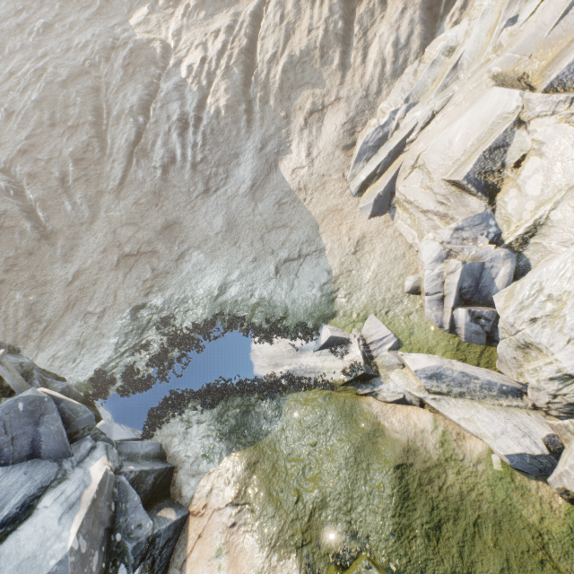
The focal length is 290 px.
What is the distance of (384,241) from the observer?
624 inches

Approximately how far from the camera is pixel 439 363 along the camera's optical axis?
33.9ft

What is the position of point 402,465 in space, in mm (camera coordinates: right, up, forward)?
(3457, -5341, 8609)

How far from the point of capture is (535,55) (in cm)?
1202

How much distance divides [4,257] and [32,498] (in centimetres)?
2375

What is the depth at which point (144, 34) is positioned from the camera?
35375 millimetres

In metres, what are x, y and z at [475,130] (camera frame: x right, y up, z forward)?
(8.60, 7.13, 13.08)

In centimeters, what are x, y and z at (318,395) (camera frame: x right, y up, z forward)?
(125, -429, 1129)

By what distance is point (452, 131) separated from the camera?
14062 millimetres

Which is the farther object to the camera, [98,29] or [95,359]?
[98,29]

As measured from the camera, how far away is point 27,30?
1704 inches

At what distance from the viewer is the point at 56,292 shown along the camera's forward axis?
2177 centimetres

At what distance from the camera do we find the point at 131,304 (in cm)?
1948

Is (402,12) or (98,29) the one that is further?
(98,29)

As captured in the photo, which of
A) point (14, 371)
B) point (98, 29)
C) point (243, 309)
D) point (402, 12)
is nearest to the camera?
point (14, 371)

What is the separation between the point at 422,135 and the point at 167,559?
21.1 metres

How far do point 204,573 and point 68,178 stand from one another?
3208 centimetres

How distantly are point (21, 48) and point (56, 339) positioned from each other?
4913 centimetres

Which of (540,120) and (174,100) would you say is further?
(174,100)

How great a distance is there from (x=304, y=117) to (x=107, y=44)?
32.4 m

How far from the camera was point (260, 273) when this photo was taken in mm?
18078

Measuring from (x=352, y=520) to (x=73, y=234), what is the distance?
2790 cm

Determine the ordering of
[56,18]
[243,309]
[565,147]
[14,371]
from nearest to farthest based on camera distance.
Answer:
1. [14,371]
2. [565,147]
3. [243,309]
4. [56,18]
